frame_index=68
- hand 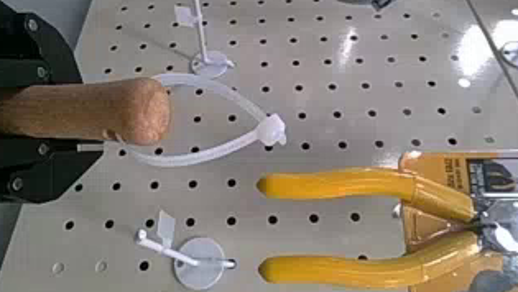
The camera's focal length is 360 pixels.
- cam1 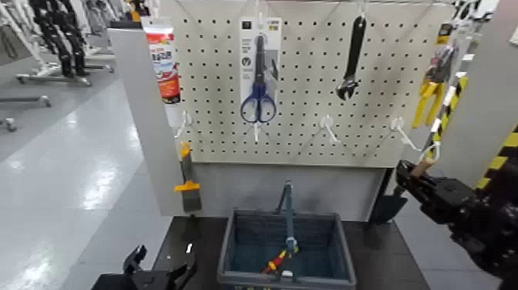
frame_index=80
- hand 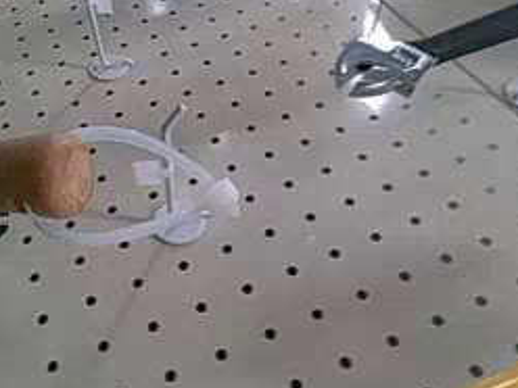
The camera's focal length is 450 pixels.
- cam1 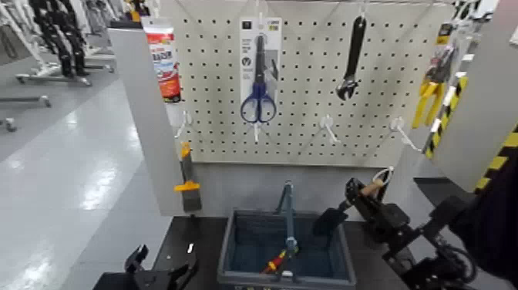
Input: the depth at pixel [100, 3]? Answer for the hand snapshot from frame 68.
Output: About 36.9cm.
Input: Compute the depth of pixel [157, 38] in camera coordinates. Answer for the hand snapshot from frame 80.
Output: 40.4cm, roughly.
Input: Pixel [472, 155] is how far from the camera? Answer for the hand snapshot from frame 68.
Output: The camera is 17.9cm from pixel [472, 155].
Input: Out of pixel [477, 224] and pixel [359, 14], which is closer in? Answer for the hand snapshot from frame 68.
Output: I'd say pixel [477, 224].
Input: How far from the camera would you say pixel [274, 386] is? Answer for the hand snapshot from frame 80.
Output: 23.3cm from the camera.
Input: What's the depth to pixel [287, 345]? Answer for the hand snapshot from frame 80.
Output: Somewhere near 24.6cm.
